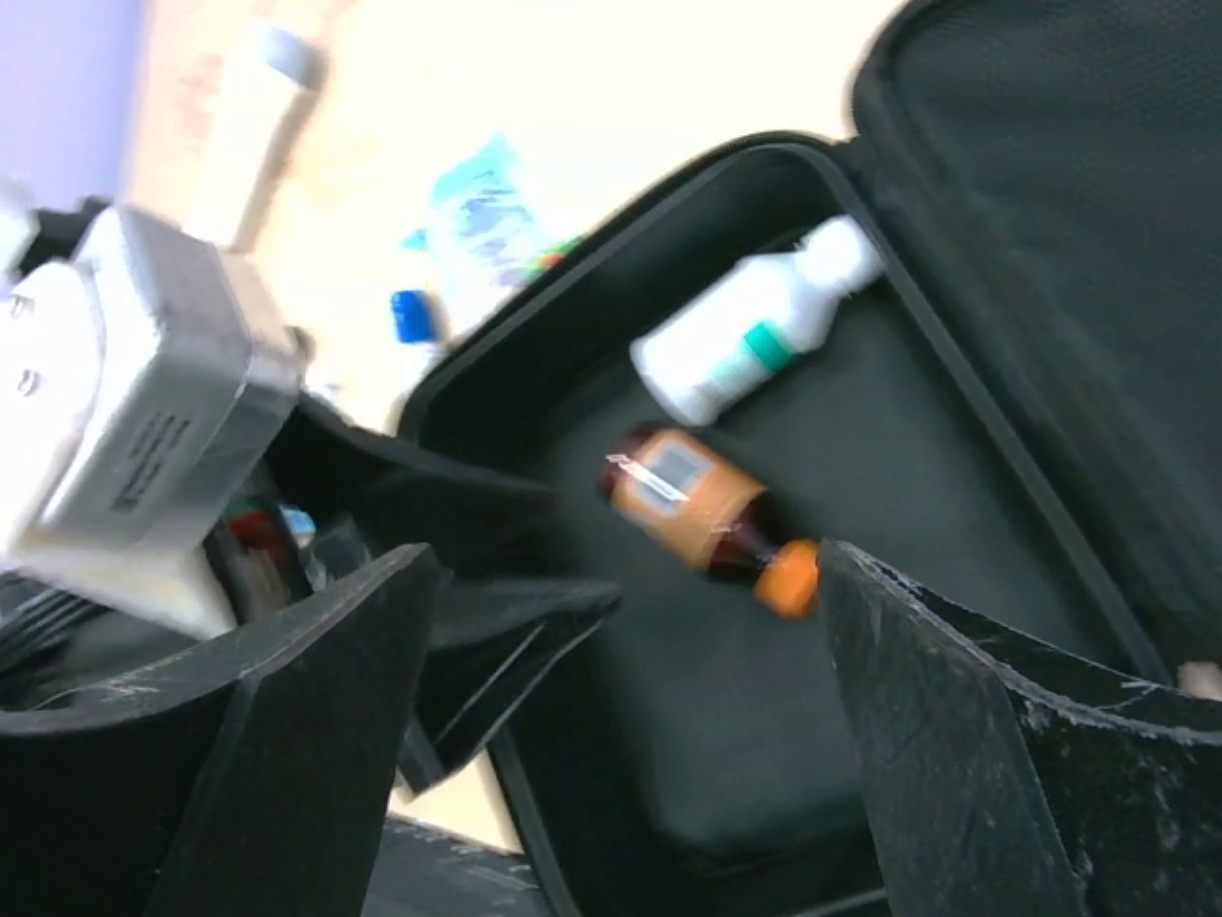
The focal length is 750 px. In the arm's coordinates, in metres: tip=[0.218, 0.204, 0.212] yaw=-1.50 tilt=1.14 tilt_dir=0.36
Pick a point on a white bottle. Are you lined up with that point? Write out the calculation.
White bottle: at (770, 310)
Where the gripper would land if lowered straight down: (863, 584)
Offset right in the image ≈ -0.018 m
Offset up in the image ≈ 0.106 m
Image right, in the arm's axes = (cos(yaw), sin(yaw)) = (cos(-1.50), sin(-1.50)) = (0.071, -0.997)
Image up, in the arm's axes = (-sin(yaw), cos(yaw)) = (0.997, 0.071)
Move = offset right × image right + offset up × image up = -0.018 × (0.071, -0.997) + 0.106 × (0.997, 0.071) = (0.104, 0.025) m
New position = tip + move = (0.218, 0.204) + (0.104, 0.025) = (0.322, 0.229) m
Distance to move = √(0.104² + 0.025²) = 0.107 m
Lined up (within 0.02 m)? 0.107 ≥ 0.02, so no
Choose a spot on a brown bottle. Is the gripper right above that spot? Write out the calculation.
Brown bottle: at (676, 488)
Where the gripper would land if lowered straight down: (863, 584)
Offset right in the image ≈ -0.059 m
Offset up in the image ≈ 0.038 m
Image right, in the arm's axes = (cos(yaw), sin(yaw)) = (cos(-1.50), sin(-1.50)) = (0.071, -0.997)
Image up, in the arm's axes = (-sin(yaw), cos(yaw)) = (0.997, 0.071)
Move = offset right × image right + offset up × image up = -0.059 × (0.071, -0.997) + 0.038 × (0.997, 0.071) = (0.034, 0.062) m
New position = tip + move = (0.218, 0.204) + (0.034, 0.062) = (0.252, 0.266) m
Distance to move = √(0.034² + 0.062²) = 0.071 m
Lined up (within 0.02 m)? 0.071 ≥ 0.02, so no
